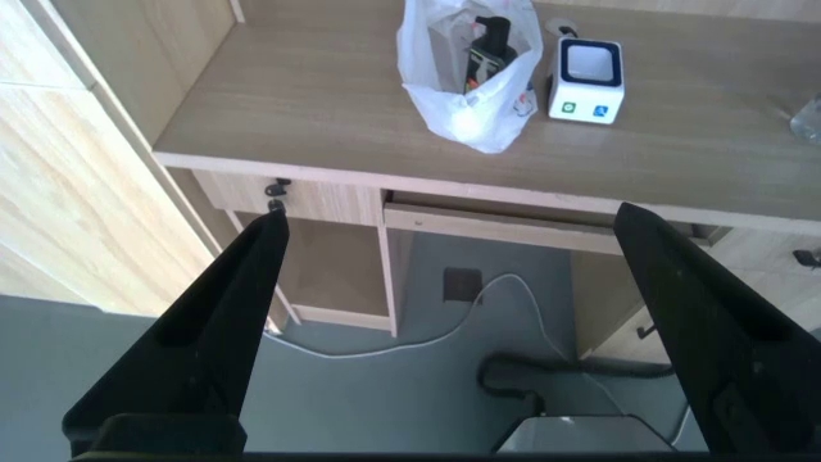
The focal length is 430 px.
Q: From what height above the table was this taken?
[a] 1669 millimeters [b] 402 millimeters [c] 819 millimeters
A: [b]
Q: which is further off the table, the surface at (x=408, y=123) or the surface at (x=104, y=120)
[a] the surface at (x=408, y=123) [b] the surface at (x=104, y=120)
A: [b]
